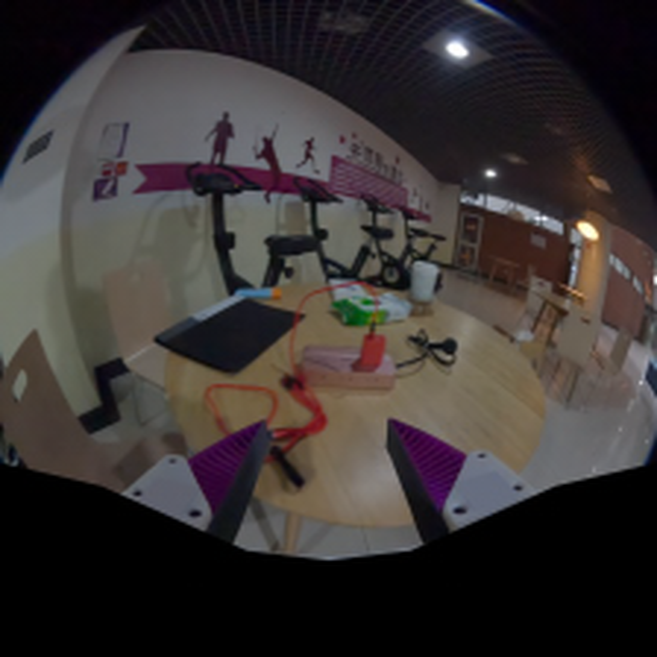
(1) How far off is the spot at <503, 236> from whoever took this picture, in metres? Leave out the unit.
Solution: 5.23
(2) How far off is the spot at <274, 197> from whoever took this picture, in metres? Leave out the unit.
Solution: 2.18
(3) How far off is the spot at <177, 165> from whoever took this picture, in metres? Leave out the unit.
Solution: 1.33
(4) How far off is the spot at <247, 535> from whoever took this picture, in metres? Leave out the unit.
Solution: 0.71
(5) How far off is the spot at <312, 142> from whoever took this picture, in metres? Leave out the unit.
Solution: 2.24
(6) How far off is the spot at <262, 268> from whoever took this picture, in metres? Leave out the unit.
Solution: 2.38
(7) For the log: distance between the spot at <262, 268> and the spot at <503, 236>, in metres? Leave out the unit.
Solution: 6.20
